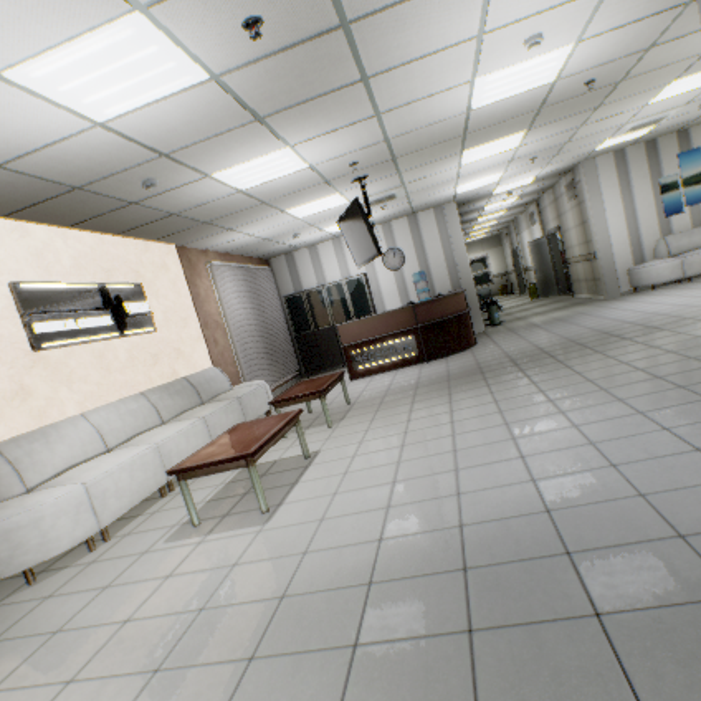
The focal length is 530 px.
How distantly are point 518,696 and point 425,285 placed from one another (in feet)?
40.9

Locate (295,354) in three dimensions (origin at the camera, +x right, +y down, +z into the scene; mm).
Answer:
(-1482, 166, 14057)

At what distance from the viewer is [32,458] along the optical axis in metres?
4.77

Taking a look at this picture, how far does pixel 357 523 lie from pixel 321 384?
387 centimetres

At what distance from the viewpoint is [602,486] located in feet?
10.3

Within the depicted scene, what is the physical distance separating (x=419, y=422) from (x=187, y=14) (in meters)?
4.22

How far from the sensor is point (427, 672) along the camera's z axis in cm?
194

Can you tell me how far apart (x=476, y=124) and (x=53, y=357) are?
5.98 metres

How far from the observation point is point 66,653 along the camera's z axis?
2772 millimetres

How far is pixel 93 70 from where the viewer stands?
138 inches

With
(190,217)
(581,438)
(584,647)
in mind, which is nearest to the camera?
(584,647)

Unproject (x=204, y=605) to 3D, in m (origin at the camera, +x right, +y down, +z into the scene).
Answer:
(-0.85, 1.48, 2.92)

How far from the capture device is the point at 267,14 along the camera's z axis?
11.4ft

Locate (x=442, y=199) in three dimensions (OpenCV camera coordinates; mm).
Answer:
(2098, -3416, 12581)

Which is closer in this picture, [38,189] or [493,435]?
[493,435]

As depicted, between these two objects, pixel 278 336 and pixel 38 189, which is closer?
pixel 38 189

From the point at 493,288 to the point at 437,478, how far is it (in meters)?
28.3

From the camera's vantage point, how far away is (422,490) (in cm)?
384

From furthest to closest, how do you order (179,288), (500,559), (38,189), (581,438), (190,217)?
(179,288) > (190,217) > (38,189) > (581,438) > (500,559)

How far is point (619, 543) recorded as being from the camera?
249 centimetres

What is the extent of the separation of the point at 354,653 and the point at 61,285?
5.60m

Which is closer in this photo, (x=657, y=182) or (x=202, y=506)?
(x=202, y=506)

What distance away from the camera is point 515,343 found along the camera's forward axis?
10.1 metres
